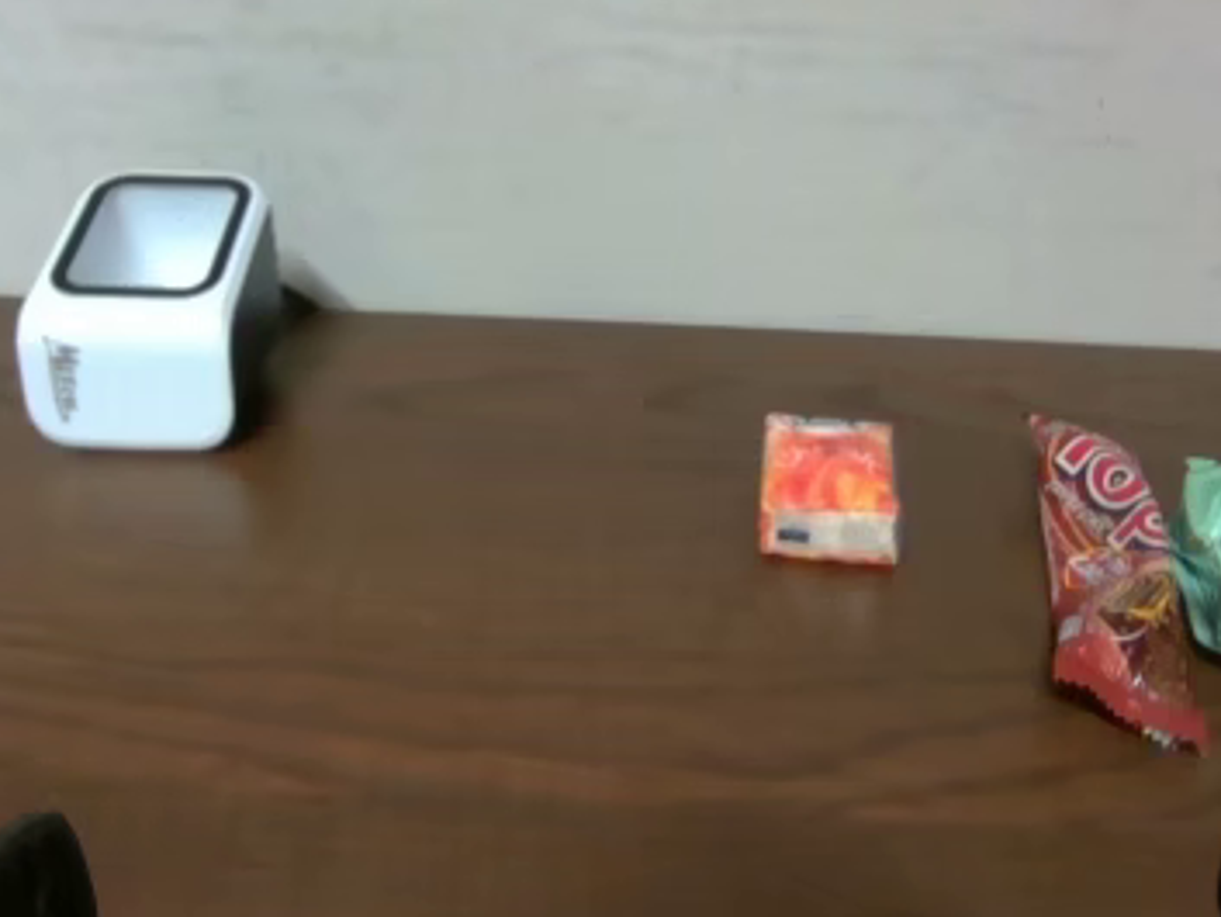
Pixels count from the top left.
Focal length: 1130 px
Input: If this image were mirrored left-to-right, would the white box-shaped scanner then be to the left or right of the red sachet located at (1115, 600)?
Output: right
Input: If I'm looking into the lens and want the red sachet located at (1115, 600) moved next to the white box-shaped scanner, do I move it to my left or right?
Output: right
